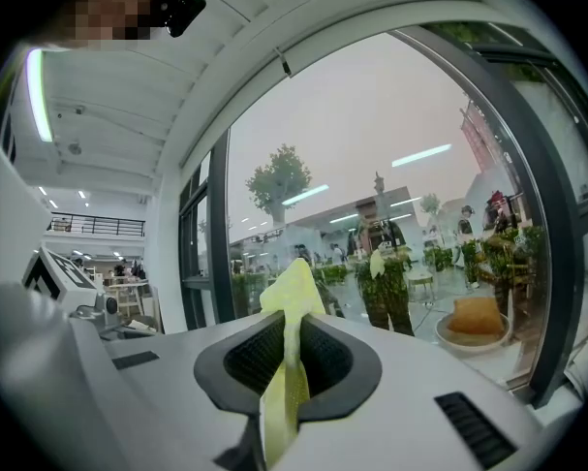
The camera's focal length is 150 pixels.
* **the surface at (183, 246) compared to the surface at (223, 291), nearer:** surface at (223, 291)
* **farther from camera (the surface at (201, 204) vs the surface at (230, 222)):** surface at (201, 204)
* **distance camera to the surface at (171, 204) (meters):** 1.45
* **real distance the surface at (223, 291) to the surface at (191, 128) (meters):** 1.66
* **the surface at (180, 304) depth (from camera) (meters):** 1.28
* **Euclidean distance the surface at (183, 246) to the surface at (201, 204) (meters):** 0.57
